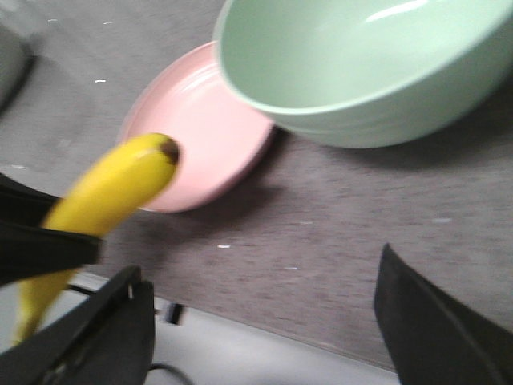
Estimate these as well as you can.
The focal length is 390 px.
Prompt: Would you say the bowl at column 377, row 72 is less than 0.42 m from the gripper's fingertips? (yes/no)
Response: Yes

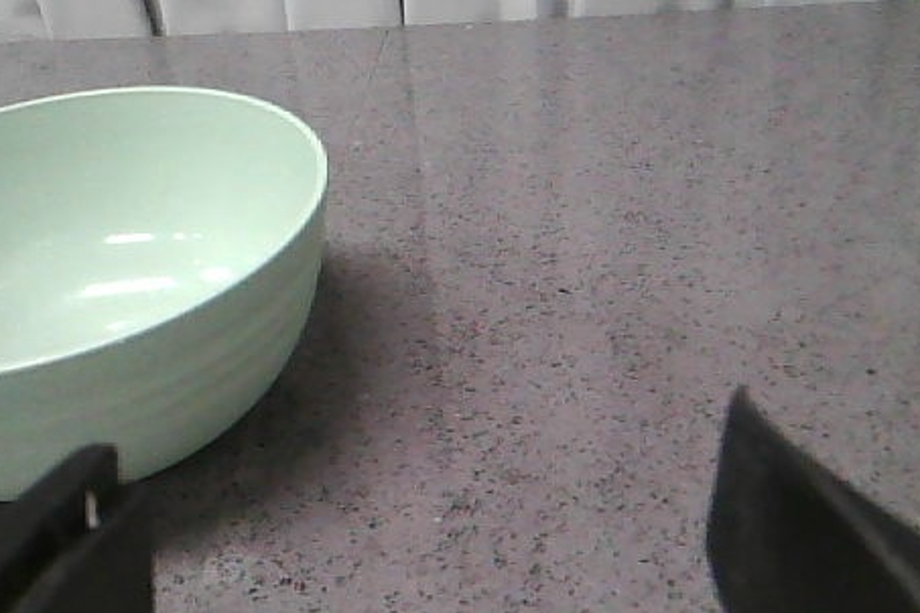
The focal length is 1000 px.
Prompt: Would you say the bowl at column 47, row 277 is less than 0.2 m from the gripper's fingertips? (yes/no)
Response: No

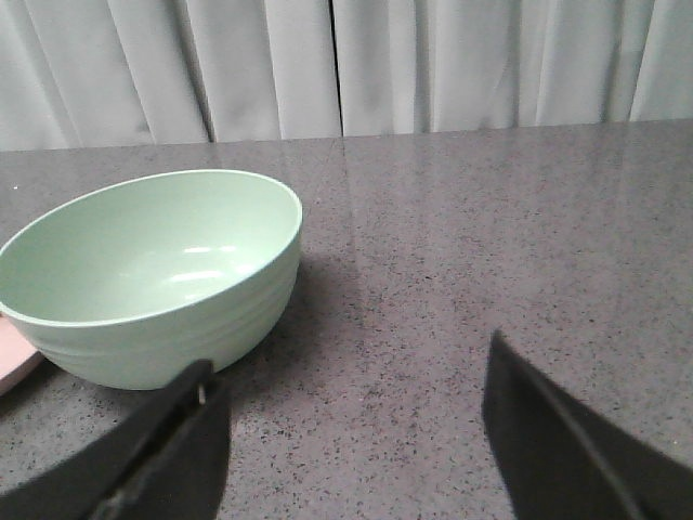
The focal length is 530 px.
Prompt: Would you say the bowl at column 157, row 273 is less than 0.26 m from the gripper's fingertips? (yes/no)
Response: No

